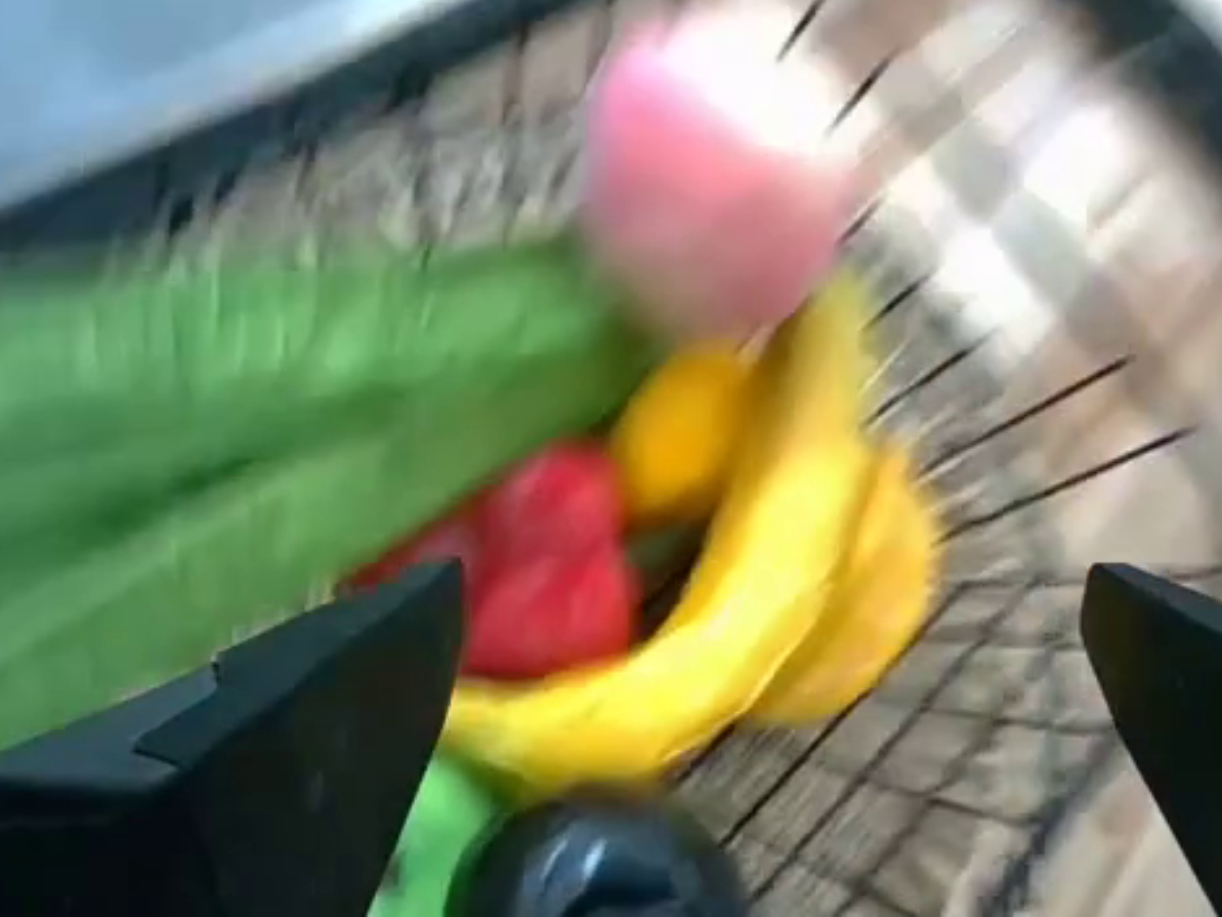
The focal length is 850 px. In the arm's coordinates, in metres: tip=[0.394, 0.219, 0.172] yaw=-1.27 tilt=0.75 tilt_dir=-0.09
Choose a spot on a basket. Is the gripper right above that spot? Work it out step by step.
Basket: at (887, 811)
Spot straight below the gripper: (611, 670)
Gap right in the picture ≈ 0.117 m
Gap up in the picture ≈ -0.041 m
Picture right, in the arm's axes = (cos(yaw), sin(yaw)) = (cos(-1.27), sin(-1.27)) = (0.296, -0.955)
Picture up, in the arm's axes = (-sin(yaw), cos(yaw)) = (0.955, 0.296)
Move = gap right * picture right + gap up * picture up = 0.117 * (0.296, -0.955) + (-0.041) * (0.955, 0.296) = (-0.005, -0.124) m
Goal = tip + move = (0.394, 0.219) + (-0.005, -0.124) = (0.389, 0.095) m
Distance to move = sqrt((-0.005)^2 + (-0.124)^2) = 0.124 m
Lined up (within 0.02 m)? 0.124 >= 0.02, so no
